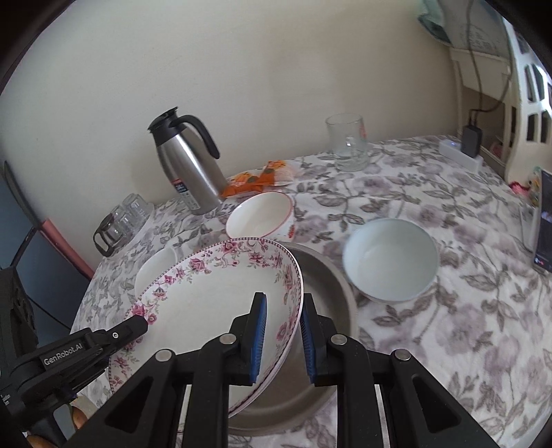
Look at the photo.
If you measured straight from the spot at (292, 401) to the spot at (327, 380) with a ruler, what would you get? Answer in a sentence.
Taking depth into account, the spot at (292, 401) and the spot at (327, 380) are 5.9 in apart.
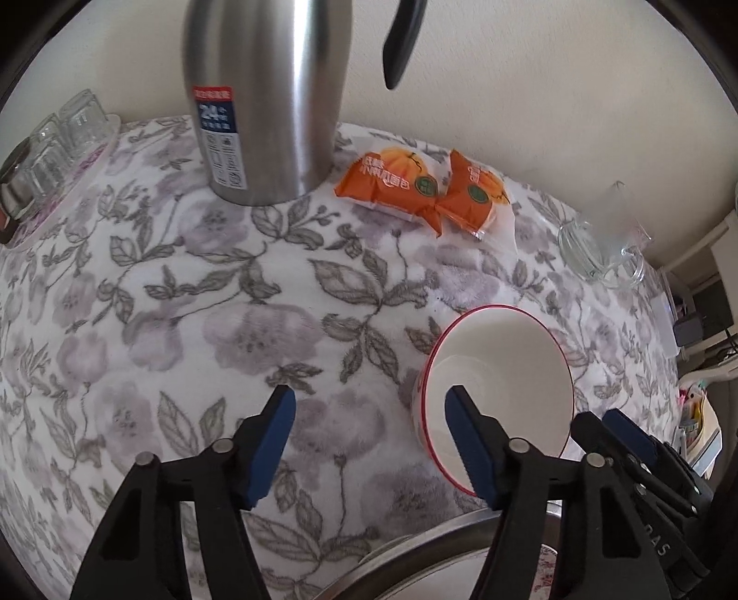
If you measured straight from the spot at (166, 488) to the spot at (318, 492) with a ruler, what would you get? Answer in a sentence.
Taking depth into account, the spot at (166, 488) and the spot at (318, 492) are 5.0 in apart.
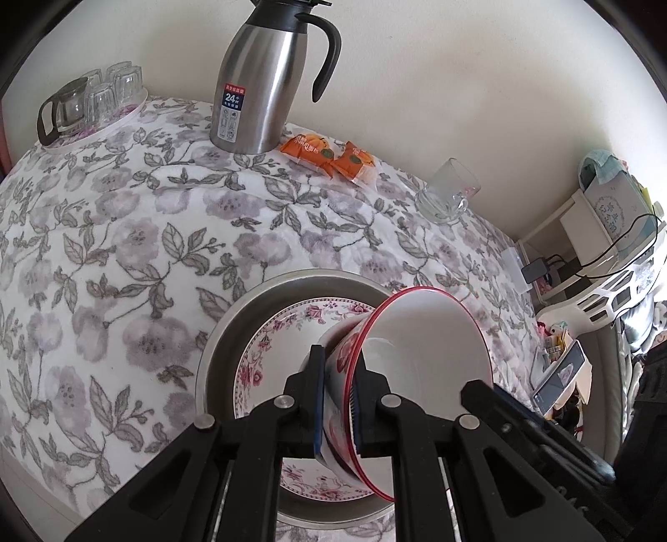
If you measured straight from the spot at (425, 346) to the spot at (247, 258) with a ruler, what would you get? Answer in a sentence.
Taking depth into account, the spot at (425, 346) and the spot at (247, 258) are 8.4 in apart.
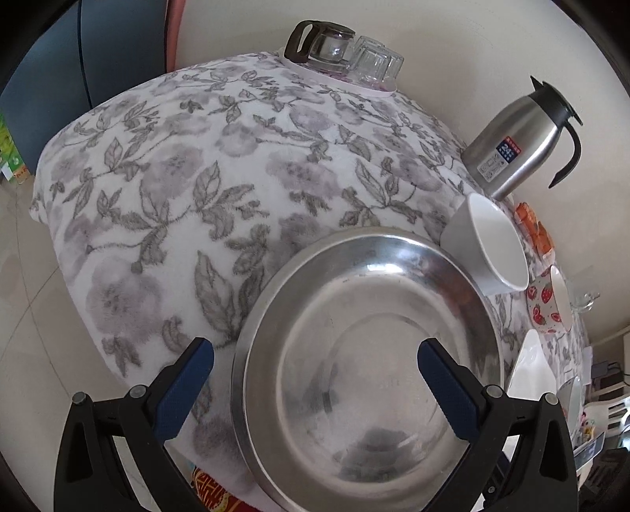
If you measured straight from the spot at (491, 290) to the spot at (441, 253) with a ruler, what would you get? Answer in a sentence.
Taking depth into account, the spot at (491, 290) and the spot at (441, 253) are 2.9 in apart.
